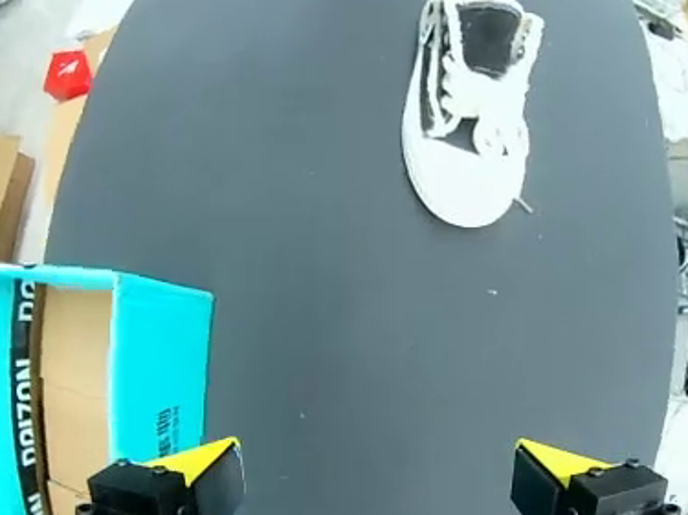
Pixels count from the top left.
- the shoe at pixel (472, 99) camera depth (centimeters): 25.7
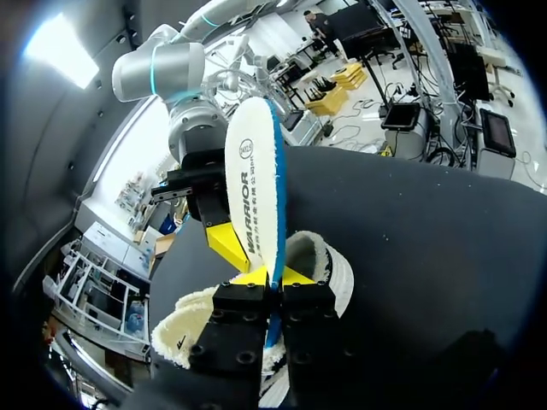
- the insole at pixel (252, 192) camera depth (centimeters): 10.6
